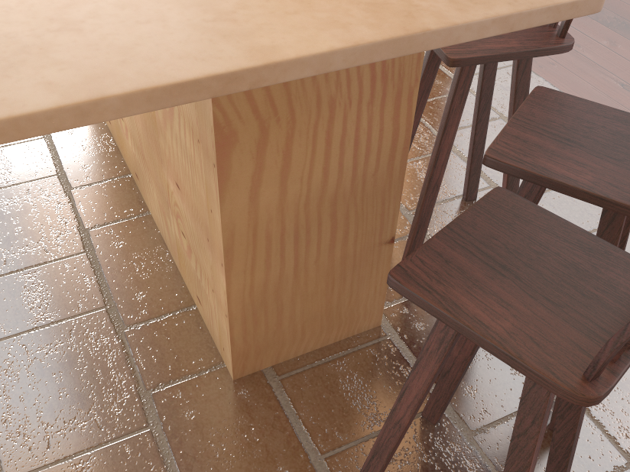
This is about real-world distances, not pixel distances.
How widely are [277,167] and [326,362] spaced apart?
79 centimetres

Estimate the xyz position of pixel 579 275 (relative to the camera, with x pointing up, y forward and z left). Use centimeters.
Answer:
(-7, 129, -50)

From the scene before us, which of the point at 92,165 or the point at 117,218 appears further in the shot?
the point at 92,165

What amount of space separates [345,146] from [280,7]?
564 millimetres

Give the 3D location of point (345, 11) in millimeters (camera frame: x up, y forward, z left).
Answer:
(388, 1178, -53)

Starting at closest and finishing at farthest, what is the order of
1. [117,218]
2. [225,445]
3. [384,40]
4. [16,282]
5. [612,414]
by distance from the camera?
[384,40] < [225,445] < [612,414] < [16,282] < [117,218]

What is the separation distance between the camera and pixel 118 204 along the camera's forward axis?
8.91ft

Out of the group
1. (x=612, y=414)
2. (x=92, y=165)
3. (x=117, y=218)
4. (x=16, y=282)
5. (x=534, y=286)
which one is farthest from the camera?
(x=92, y=165)

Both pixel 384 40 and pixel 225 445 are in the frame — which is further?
pixel 225 445

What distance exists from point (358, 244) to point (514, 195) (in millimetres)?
597

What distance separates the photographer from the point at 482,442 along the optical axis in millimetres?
1979

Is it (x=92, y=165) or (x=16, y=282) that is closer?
(x=16, y=282)

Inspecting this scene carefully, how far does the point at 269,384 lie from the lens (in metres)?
2.10

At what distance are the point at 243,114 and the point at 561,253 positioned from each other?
0.73 m

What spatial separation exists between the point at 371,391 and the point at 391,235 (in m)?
0.49

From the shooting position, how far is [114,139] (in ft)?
10.0

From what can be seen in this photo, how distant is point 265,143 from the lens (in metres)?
1.58

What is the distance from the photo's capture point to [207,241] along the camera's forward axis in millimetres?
1872

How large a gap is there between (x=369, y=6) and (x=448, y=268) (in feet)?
1.64

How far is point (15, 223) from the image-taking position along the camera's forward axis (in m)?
2.61

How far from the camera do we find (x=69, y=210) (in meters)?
2.68

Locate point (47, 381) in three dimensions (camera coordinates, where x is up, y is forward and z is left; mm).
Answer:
(-450, 2076, 826)

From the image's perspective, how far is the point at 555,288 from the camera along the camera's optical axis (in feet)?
4.14
